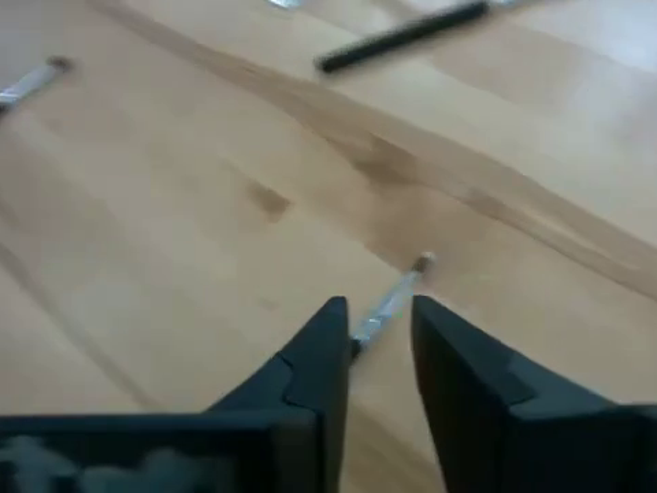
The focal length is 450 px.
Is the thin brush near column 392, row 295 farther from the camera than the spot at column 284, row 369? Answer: Yes.
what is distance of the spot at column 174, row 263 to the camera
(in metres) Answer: 0.172 metres.
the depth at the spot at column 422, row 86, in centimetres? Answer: 19.1 centimetres.
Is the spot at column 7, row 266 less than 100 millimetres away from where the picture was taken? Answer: No.
